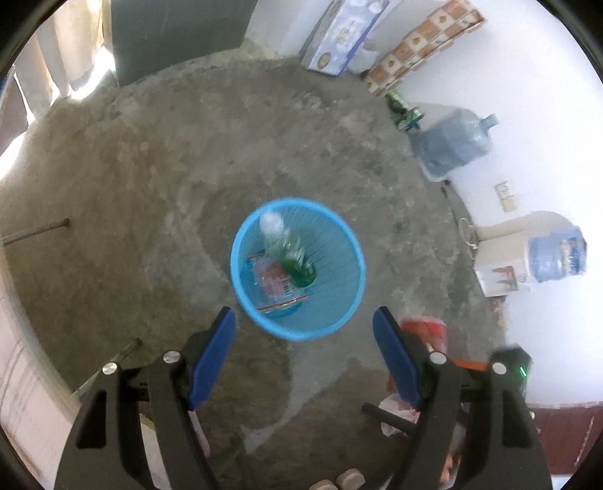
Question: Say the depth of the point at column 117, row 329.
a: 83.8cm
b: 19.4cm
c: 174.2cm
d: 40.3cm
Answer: d

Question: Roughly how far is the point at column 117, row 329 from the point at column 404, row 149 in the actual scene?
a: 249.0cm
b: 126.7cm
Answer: b

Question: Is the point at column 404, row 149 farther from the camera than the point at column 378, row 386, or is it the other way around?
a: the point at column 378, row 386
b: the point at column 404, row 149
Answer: b

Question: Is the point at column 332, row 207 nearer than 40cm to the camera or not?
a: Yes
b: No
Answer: b

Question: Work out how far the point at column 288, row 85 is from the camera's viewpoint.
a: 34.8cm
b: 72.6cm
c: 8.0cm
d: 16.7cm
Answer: b

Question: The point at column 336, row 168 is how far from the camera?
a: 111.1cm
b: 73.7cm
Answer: b

